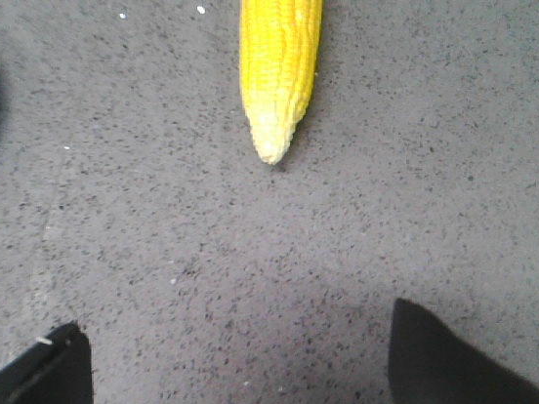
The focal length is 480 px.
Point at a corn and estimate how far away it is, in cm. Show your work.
Location: (279, 29)
Edge pixels: (240, 82), (312, 82)
Apparent size = 312 - 240 = 72 px
True size ≈ 4.1 cm
Depth = focal length * true size / apparent size = 480 * 4.1 / 72 = 27.3 cm
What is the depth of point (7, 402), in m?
0.080
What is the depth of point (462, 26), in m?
0.319
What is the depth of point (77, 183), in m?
0.278
